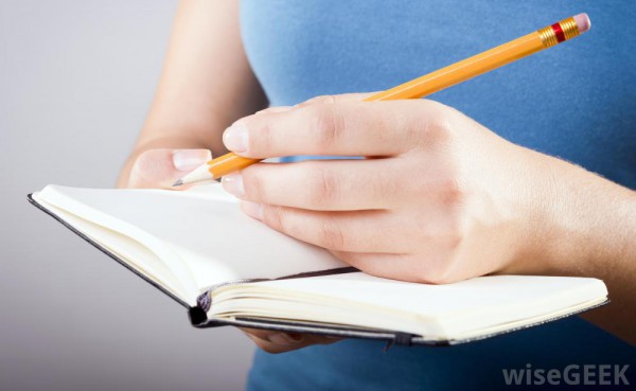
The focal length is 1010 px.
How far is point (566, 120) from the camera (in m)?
0.544
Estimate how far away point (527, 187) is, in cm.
42.2
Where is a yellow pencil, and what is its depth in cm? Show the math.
Location: (430, 84)
Endpoints: (176, 185), (586, 20)
Size in the image = √((586 − 176)² + (185 − 20)²) = 442 px
Actual size ≈ 18.2 cm
Depth = focal length × actual size ÷ size in the image = 1010 × 18.2 ÷ 442 = 41.6 cm
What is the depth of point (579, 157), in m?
0.542
